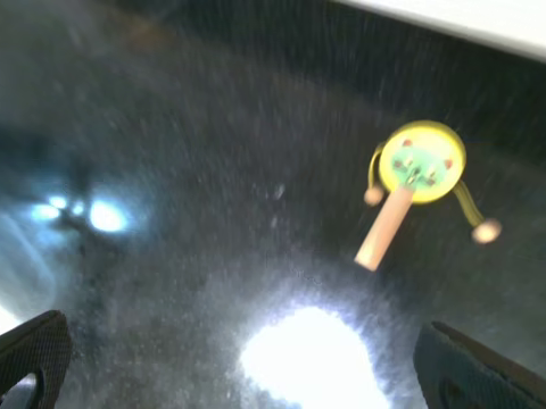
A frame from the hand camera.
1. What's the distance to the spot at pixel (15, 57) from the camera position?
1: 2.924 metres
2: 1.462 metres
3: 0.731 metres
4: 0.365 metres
4
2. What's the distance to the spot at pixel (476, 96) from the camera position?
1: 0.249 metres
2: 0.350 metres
1
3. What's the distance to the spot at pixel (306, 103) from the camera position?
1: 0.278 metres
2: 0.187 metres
1
